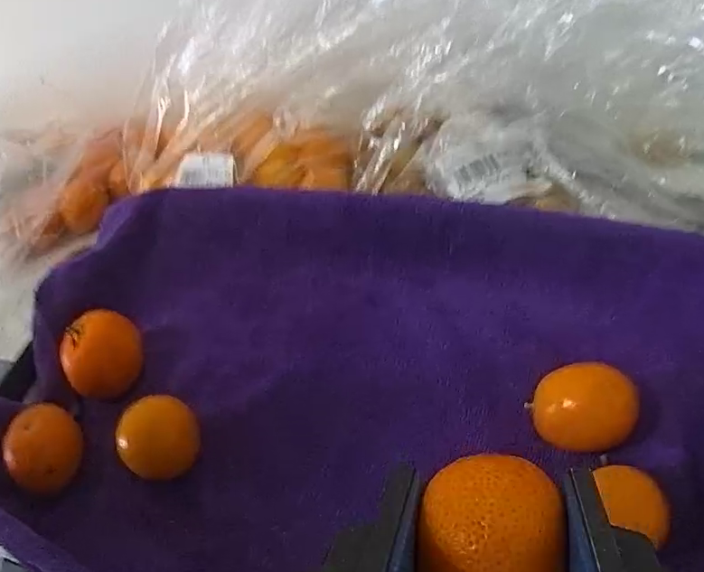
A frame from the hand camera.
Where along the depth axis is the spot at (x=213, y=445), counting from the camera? 21.7 cm or so.
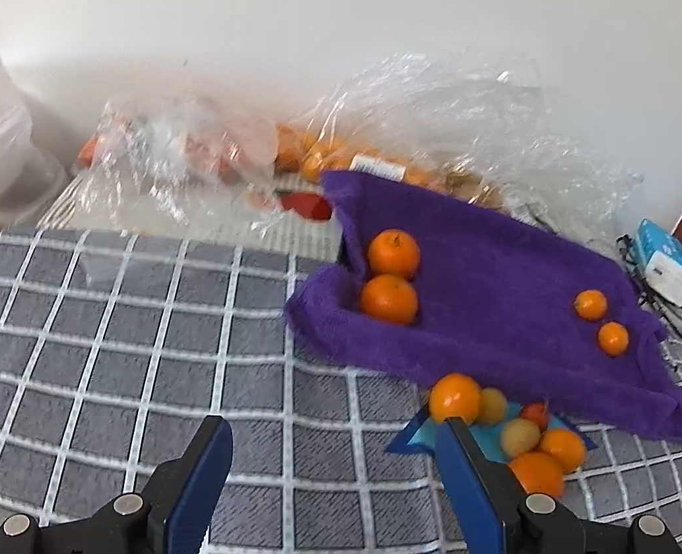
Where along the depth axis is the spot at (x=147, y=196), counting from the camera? 30.6 cm or so.
